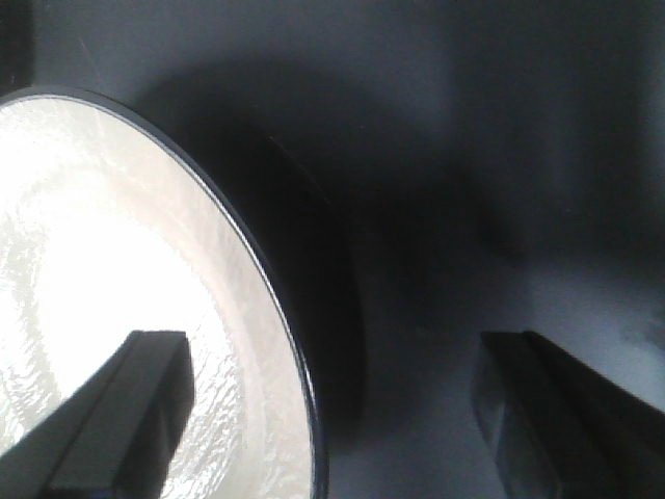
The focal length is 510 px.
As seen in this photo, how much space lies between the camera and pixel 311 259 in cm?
18.6

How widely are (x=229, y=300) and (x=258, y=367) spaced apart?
0.075 feet

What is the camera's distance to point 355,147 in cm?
16.7

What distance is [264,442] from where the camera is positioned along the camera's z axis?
0.168 m

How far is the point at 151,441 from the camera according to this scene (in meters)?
0.086

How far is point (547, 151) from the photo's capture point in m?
0.139

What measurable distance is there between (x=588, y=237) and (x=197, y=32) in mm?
151

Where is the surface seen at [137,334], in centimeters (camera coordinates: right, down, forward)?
(-4.0, 2.0, 10.5)

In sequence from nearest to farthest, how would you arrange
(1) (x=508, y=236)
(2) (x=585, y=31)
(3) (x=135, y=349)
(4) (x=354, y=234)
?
(3) (x=135, y=349)
(2) (x=585, y=31)
(1) (x=508, y=236)
(4) (x=354, y=234)

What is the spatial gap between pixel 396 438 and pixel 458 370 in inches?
1.58

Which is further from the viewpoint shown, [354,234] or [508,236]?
[354,234]

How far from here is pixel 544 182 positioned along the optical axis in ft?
0.463

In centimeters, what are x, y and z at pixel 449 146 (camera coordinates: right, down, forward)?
(3.5, -2.6, 15.2)

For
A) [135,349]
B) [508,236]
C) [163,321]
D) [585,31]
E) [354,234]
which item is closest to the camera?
[135,349]

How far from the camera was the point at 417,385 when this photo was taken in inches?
6.97

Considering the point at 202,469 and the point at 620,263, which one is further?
the point at 202,469

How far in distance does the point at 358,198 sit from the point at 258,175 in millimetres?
42

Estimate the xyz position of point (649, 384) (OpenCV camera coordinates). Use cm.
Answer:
(8.5, 4.0, 13.9)

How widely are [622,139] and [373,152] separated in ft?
0.226

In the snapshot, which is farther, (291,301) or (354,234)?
(354,234)

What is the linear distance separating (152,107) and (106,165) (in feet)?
0.146

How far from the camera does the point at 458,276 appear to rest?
6.29 inches

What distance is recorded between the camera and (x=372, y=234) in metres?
0.172
